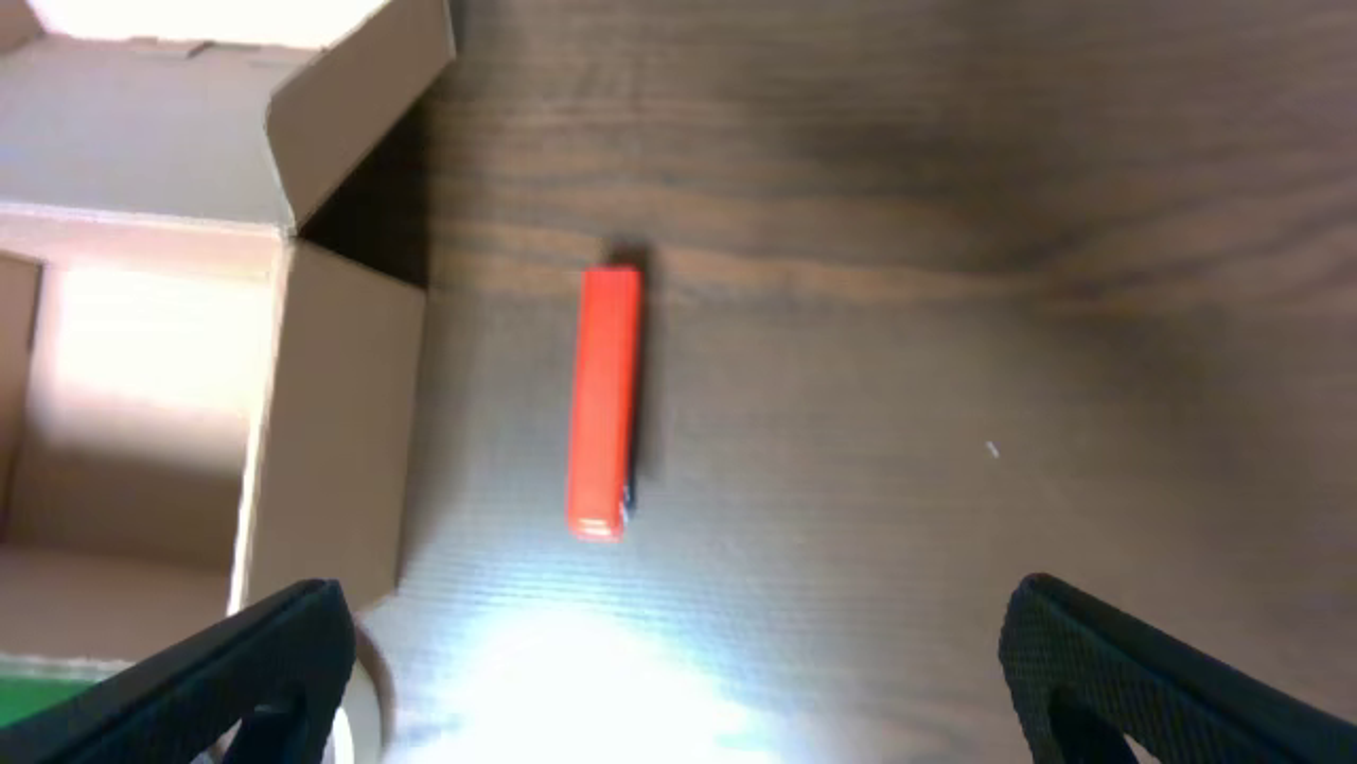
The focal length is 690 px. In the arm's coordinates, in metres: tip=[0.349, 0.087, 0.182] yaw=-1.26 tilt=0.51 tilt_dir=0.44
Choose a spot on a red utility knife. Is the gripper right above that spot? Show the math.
Red utility knife: pixel (609, 300)
Where the gripper would land: (707, 499)
Offset right in the image: about -0.037 m
Offset up in the image: about 0.078 m
Image right, in the arm's axes = (cos(yaw), sin(yaw)) = (cos(-1.26), sin(-1.26)) = (0.306, -0.952)
Image up, in the arm's axes = (-sin(yaw), cos(yaw)) = (0.952, 0.306)
Move = offset right * image right + offset up * image up = -0.037 * (0.306, -0.952) + 0.078 * (0.952, 0.306) = (0.063, 0.059) m
Target = tip + move = (0.349, 0.087) + (0.063, 0.059) = (0.412, 0.146) m
Length of the move = sqrt(0.063^2 + 0.059^2) = 0.086 m
Lined up (within 0.02 m)? 0.086 >= 0.02, so no
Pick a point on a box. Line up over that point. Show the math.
Box: pixel (208, 346)
Where the gripper would land: (707, 499)
Offset right in the image: about -0.223 m
Offset up in the image: about 0.064 m
Image right, in the arm's axes = (cos(yaw), sin(yaw)) = (cos(-1.26), sin(-1.26)) = (0.306, -0.952)
Image up, in the arm's axes = (-sin(yaw), cos(yaw)) = (0.952, 0.306)
Move = offset right * image right + offset up * image up = -0.223 * (0.306, -0.952) + 0.064 * (0.952, 0.306) = (-0.007, 0.232) m
Target = tip + move = (0.349, 0.087) + (-0.007, 0.232) = (0.342, 0.319) m
Length of the move = sqrt((-0.007)^2 + 0.232^2) = 0.232 m
Lined up before moving (within 0.02 m)? 0.232 >= 0.02, so no
